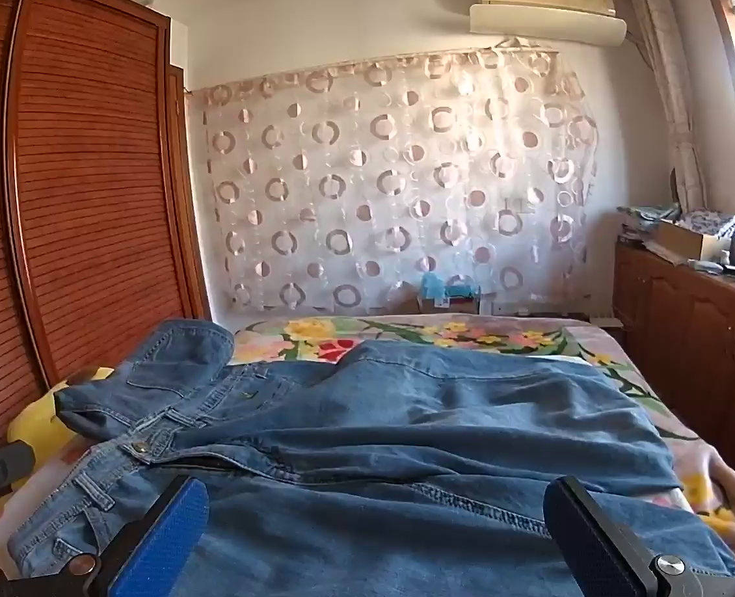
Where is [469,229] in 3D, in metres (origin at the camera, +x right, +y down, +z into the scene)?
(0.539, -0.383, 2.169)

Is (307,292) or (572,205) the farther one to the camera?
(307,292)

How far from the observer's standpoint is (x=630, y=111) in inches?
71.77

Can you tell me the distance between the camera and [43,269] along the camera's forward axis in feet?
2.597

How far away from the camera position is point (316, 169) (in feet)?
7.247

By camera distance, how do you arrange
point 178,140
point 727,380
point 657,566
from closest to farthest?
point 657,566 < point 727,380 < point 178,140

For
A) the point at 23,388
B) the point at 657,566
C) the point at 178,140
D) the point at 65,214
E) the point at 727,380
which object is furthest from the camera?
the point at 178,140

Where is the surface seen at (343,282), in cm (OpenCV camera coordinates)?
(-13.5, -9.0, 231.9)

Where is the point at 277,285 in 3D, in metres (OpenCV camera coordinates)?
(-0.521, -0.085, 2.383)

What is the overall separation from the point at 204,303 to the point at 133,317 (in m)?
1.241

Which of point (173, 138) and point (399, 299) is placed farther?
point (399, 299)

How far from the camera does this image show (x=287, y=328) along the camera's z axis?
1562 mm

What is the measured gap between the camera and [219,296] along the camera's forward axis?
8.078 feet

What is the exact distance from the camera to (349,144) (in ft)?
7.075

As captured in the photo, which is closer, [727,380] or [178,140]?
[727,380]

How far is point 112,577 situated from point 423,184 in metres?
2.228

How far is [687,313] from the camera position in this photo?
1.342m

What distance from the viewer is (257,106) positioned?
218.4 cm

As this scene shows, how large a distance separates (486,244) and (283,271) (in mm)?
1134

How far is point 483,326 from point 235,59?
2.125 m

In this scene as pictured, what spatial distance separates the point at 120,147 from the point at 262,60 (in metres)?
1.434

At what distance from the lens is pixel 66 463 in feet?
1.099

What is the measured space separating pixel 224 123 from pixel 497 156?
1555 mm
